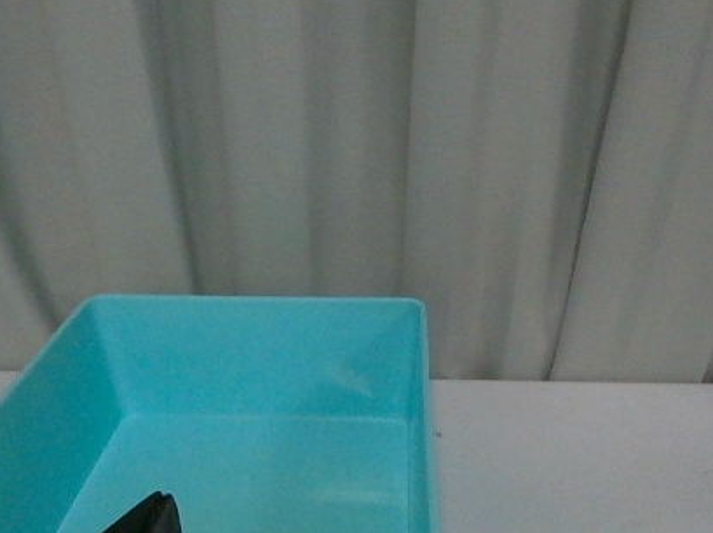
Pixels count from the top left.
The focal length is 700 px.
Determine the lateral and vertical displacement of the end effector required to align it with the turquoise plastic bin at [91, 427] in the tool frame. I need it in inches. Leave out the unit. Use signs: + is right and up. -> -8.5, -8.6
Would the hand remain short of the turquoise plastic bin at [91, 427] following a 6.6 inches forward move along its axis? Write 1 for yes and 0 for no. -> 1
